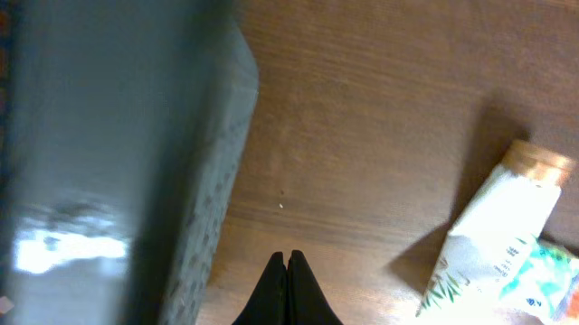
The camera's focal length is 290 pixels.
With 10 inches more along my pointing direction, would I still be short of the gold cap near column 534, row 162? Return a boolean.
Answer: False
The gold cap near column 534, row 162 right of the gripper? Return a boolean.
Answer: True
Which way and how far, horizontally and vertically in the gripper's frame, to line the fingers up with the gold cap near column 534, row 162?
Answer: Right by 8.4 inches and down by 1.5 inches
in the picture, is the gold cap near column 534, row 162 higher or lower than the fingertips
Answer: Higher
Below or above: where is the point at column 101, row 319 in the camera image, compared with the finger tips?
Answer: Below
